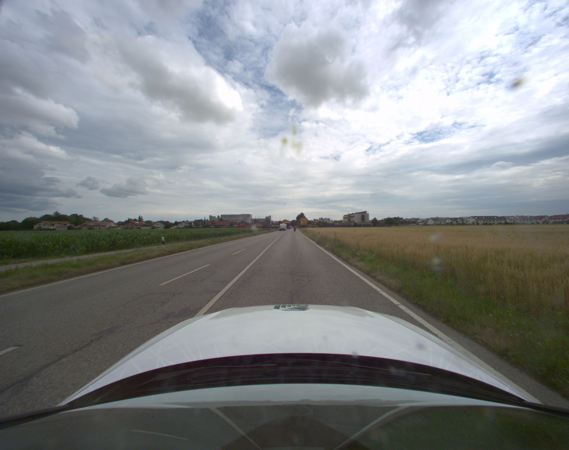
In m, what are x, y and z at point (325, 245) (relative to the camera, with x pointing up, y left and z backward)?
(-1.64, -2.78, -15.91)

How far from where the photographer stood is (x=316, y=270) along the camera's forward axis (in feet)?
23.9

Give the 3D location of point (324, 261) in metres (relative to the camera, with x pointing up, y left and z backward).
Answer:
(-1.62, -1.56, -9.29)

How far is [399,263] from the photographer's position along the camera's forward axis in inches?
285

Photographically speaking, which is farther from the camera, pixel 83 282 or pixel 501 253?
pixel 83 282

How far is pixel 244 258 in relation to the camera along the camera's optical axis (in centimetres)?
1006

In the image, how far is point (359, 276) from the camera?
633 centimetres

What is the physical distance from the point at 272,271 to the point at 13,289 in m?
7.06

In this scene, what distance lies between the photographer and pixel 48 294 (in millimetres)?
5418

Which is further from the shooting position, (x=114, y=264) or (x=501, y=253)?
(x=114, y=264)

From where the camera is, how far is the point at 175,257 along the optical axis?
37.8ft

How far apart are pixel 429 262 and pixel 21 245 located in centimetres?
2163

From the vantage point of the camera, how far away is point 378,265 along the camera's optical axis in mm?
7239

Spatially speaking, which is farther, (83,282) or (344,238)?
(344,238)

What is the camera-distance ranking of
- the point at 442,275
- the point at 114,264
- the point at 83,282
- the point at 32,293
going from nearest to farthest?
1. the point at 442,275
2. the point at 32,293
3. the point at 83,282
4. the point at 114,264

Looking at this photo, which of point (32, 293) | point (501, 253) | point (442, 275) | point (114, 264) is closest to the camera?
point (442, 275)

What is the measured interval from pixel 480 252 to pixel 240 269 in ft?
22.7

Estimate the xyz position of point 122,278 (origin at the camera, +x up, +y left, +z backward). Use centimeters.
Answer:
(-174, 535, -686)

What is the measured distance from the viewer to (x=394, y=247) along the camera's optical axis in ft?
28.6

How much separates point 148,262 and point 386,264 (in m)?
10.3

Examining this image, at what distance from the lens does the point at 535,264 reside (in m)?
4.12

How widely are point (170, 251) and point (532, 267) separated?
14.8 metres

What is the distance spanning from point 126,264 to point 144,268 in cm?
172
